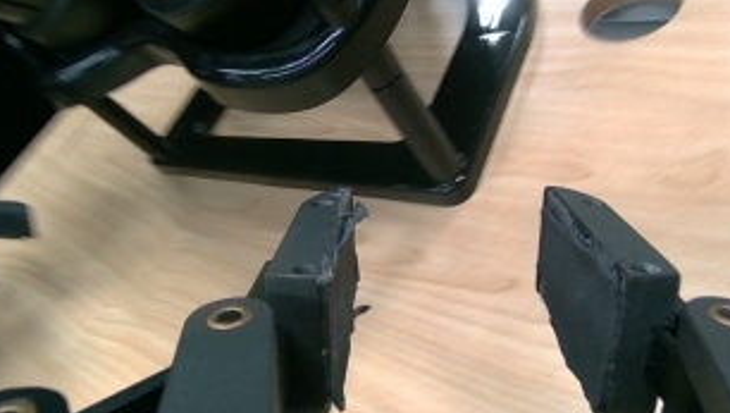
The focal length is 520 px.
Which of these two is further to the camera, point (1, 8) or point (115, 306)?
point (115, 306)

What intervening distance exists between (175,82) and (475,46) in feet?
1.00

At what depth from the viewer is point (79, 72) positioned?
27.9cm

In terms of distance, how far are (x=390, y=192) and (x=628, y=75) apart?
0.419ft

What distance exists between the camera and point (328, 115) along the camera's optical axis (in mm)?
336

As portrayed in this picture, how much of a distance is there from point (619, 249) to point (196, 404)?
0.06 m

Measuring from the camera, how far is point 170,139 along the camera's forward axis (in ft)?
1.31

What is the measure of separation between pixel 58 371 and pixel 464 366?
268 mm

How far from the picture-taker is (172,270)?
1.088 ft

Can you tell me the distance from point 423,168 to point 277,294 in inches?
7.26

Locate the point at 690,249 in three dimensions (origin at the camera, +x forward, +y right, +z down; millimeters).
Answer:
(180, 119, 16)

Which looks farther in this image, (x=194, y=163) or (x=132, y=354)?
(x=194, y=163)

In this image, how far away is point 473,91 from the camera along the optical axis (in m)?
0.27

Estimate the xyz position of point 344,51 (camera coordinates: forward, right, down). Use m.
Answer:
(0.178, -0.007, -0.053)

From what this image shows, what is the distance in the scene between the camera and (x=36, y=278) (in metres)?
0.41

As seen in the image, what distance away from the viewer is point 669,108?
0.21m

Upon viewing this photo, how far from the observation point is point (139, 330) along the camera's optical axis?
316 millimetres

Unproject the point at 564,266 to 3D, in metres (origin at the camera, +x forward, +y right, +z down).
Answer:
(0.092, 0.037, 0.011)

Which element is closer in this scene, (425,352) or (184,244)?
(425,352)

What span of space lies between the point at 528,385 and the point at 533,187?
88 mm

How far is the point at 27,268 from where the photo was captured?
16.91 inches

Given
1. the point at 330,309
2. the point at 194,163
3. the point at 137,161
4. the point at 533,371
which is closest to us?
the point at 330,309

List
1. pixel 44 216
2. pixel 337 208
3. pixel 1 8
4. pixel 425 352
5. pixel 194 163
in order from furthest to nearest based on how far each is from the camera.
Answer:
pixel 44 216, pixel 194 163, pixel 1 8, pixel 425 352, pixel 337 208
